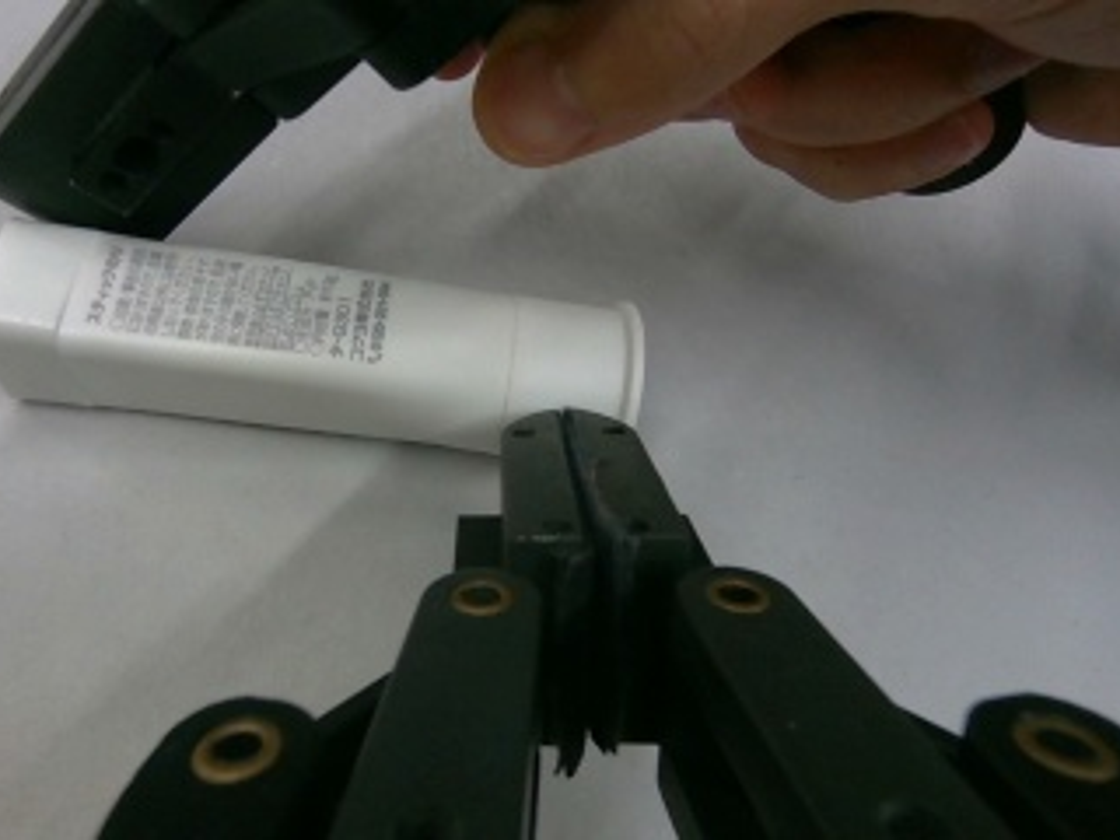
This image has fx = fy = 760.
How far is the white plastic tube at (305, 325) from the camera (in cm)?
11.5
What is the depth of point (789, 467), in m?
0.141
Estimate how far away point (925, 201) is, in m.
0.191
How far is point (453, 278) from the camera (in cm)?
14.6
